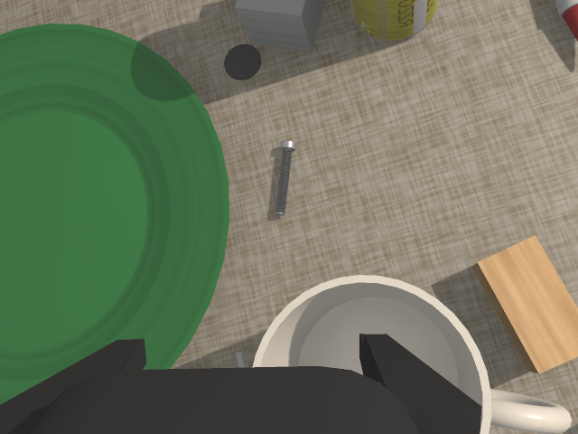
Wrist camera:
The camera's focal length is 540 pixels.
The block located at (535, 306) has a depth from the camera of 26.2 centimetres.
The distance between the lens and the coin located at (242, 61) is 34.4 centimetres.
Between the plate located at (55, 215) and the mug located at (345, 315), the more distant from the lens is the plate.
The bolt located at (284, 175) appears at a camera distance of 31.8 centimetres.
The distance between the camera and the spot at pixel (206, 145) comes out to 32.2 centimetres.
In camera coordinates, the spot at pixel (308, 63) has a depth of 33.7 centimetres.
The spot at pixel (196, 214) is at a depth of 31.7 centimetres.
The depth of the spot at pixel (523, 400) is 24.5 centimetres.
